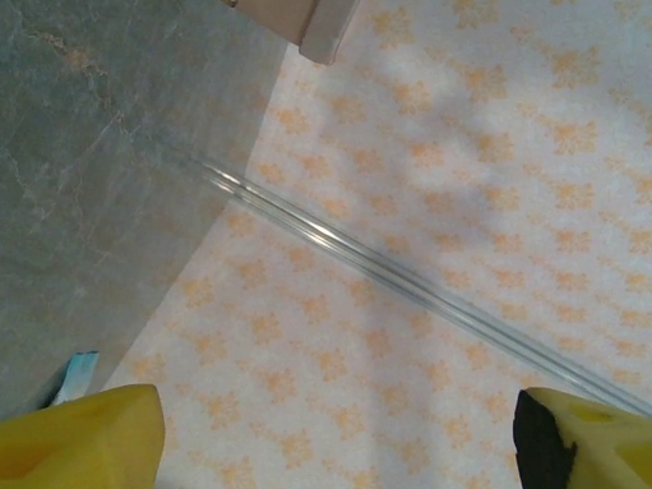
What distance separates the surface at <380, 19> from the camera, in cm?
54.9 cm.

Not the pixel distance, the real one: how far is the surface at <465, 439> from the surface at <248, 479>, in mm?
368 mm.

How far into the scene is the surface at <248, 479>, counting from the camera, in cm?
72.4 cm.

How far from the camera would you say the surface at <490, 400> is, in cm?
89.6 cm.

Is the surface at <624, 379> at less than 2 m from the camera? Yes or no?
Yes.

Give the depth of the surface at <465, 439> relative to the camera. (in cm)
85.1 cm.

